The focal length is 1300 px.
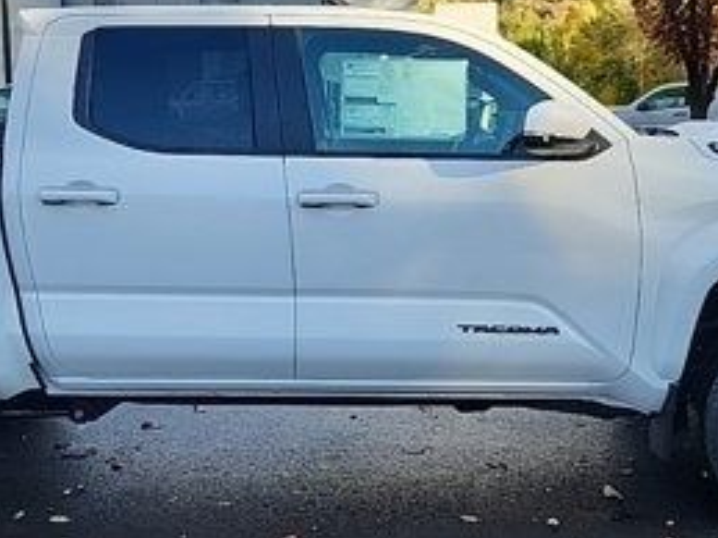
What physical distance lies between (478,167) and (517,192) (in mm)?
165

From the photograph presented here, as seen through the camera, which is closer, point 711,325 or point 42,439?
point 711,325

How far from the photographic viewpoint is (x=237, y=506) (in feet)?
17.3

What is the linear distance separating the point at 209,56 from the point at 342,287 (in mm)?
993

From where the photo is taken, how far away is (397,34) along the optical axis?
481 cm

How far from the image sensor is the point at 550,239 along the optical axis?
4713 mm

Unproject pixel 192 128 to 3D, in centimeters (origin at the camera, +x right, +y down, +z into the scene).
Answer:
(-61, -51, 478)

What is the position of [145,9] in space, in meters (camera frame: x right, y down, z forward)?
(-0.83, -1.01, 5.04)

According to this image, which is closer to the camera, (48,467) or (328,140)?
(328,140)

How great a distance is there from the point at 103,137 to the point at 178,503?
1564 millimetres

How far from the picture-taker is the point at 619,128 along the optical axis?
15.7ft

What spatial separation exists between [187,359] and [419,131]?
1194 mm

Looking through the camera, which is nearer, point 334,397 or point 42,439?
point 334,397

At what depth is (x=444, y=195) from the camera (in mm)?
4679

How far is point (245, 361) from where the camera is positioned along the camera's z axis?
479cm

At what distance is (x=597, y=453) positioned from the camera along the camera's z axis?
600 cm

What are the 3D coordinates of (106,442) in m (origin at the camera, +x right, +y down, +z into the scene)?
(-1.22, 0.84, 6.24)

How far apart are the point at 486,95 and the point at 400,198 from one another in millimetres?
518

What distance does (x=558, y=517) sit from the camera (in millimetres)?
5138

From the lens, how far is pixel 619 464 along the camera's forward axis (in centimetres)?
584

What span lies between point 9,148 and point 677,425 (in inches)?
108
